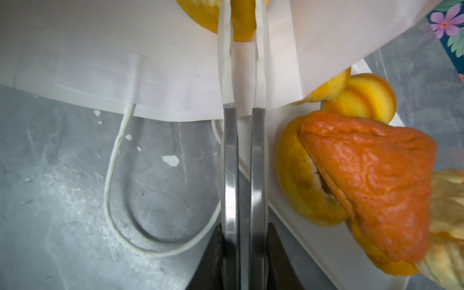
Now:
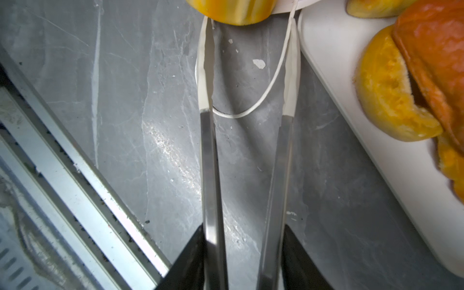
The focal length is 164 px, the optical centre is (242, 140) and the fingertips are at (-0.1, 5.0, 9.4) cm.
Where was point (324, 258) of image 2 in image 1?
out of view
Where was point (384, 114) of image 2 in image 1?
[304, 211]
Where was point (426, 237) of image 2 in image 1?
out of view
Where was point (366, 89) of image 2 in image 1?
[285, 186]
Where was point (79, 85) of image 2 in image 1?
out of view
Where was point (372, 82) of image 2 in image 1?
[289, 181]
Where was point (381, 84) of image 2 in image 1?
[296, 185]
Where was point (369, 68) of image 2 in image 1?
[285, 166]
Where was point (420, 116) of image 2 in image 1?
[331, 208]
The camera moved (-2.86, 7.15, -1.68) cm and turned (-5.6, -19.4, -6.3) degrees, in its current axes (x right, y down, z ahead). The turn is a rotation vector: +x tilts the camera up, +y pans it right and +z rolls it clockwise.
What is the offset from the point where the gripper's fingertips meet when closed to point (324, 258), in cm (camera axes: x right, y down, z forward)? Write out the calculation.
Same point in image 1: out of view, so can't triangulate
Depth ≈ 16.9 cm
Right of the camera ≈ 8.4 cm
Down from the camera ≈ 11.5 cm
Offset = (right, down, depth) - fingertips = (8.4, 11.5, 16.9) - (-0.1, 5.0, 9.4) = (8.5, 6.5, 7.5) cm
Would the fingertips close on that exact spot? no
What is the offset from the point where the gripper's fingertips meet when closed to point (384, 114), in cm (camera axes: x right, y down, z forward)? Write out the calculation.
Same point in image 1: (304, 211)
Lens distortion: small
Corrected for the turn = (304, 211) rotated by (5.6, 19.4, 6.3) degrees = (365, 215)
Disparity in y = 215 - 114 = 101 px
Pixels from centre = 215 - 140 = 75 px
Depth = (focal length × move down - pixels from centre × move ahead) / disparity = (164 × 7.15 - 75 × (-1.68)) / 101 = (1172.6 - (-126)) / 101 = 1298.6 / 101 = 12.9 cm
Right of the camera = (x - centre x) × depth / focal length = (384 - 242) × 12.9 / 164 = 11.2 cm
Down from the camera = (y - centre y) × depth / focal length = (114 - 140) × 12.9 / 164 = -2.0 cm
Offset = (right, down, depth) - fingertips = (11.2, -2.0, 12.9) - (-0.1, 5.0, 9.4) = (11.3, -7.0, 3.5) cm
Would the fingertips close on that exact spot? no
